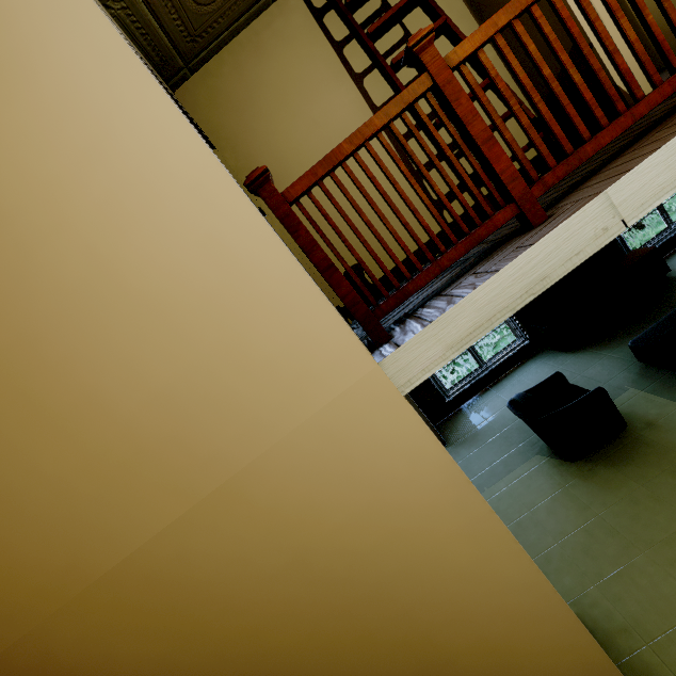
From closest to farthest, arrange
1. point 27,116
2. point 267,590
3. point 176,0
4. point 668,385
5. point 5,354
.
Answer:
point 27,116 → point 5,354 → point 267,590 → point 176,0 → point 668,385

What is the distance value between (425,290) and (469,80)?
1131 millimetres

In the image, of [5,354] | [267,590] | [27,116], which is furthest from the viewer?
[267,590]

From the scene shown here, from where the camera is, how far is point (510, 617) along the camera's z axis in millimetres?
1772

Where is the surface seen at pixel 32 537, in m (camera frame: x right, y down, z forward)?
(-1.49, 0.98, 1.66)

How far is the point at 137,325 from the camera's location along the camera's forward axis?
1.52 m

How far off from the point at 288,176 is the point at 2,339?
2670 mm

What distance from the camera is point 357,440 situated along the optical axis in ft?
5.32

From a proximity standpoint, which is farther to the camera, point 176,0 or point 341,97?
point 341,97

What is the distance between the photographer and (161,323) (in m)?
1.53

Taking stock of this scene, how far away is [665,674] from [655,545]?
94 centimetres

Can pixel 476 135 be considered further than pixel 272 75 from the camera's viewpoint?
No

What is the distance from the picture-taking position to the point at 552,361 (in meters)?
6.03

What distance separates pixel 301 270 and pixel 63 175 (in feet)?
3.50

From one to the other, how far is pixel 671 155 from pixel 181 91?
3.78 metres

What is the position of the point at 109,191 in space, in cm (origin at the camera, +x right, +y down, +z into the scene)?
(-97, -62, 144)

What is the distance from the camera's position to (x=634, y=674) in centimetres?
239

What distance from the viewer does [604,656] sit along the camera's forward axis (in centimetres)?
182

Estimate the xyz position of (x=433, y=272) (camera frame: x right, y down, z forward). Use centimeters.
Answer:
(50, -34, 178)

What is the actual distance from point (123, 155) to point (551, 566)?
4.61 metres

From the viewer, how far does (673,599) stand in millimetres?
2575

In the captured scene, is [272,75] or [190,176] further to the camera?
[272,75]

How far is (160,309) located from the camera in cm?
152
